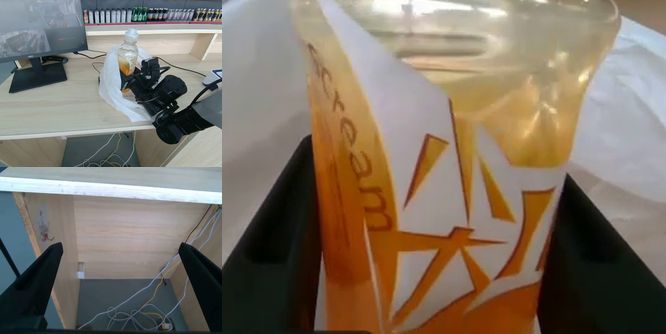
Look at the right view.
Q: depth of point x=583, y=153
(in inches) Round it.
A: About 8 inches
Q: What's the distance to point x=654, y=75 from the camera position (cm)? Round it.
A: About 20 centimetres
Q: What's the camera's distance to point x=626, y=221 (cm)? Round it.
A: About 23 centimetres
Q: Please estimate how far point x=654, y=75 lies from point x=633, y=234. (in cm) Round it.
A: About 9 centimetres
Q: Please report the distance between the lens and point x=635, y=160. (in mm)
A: About 210 millimetres
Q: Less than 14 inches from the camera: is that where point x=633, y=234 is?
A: Yes
